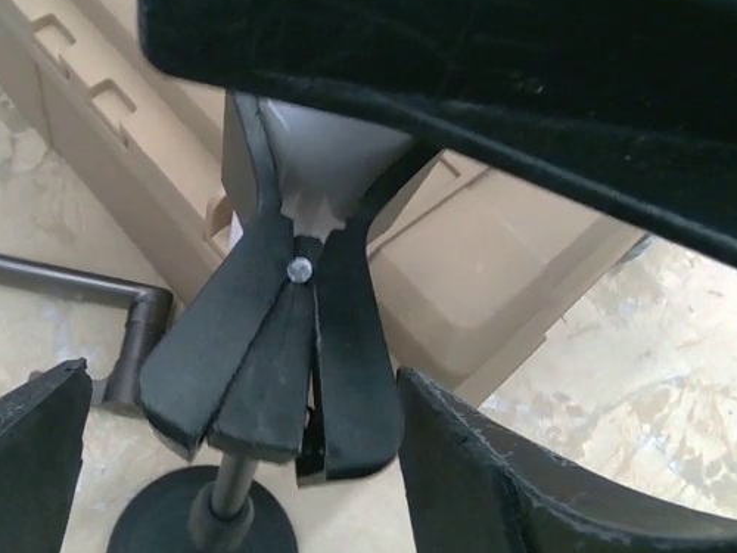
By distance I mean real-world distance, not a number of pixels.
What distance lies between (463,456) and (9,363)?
0.362m

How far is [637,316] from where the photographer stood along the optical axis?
1.804ft

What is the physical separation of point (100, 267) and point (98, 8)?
20.2 centimetres

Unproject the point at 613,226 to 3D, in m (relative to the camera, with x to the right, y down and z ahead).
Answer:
(0.103, -0.021, 0.288)

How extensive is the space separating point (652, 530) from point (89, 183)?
44.0 centimetres

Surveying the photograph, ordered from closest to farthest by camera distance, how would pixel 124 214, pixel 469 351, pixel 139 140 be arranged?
pixel 469 351 → pixel 139 140 → pixel 124 214

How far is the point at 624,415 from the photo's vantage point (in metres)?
0.498

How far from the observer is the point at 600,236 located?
281 mm

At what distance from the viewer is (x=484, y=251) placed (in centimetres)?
24.6

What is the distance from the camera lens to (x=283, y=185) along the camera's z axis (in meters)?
0.112

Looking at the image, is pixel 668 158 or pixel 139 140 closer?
pixel 668 158

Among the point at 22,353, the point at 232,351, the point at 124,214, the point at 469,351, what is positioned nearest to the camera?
the point at 232,351

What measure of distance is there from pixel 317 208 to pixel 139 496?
306mm

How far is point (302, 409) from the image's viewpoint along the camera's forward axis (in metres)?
0.100

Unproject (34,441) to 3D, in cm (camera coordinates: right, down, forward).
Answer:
(-5.9, 2.9, 10.4)

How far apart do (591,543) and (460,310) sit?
0.166 metres

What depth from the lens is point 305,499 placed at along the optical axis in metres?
0.392

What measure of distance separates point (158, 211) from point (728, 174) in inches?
12.36

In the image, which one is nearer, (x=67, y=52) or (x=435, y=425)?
(x=435, y=425)

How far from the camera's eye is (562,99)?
59 mm

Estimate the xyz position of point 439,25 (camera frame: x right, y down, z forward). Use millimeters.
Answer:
(6, -20, 52)

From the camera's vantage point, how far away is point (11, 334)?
1.245 feet

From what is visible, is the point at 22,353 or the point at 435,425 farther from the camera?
the point at 22,353
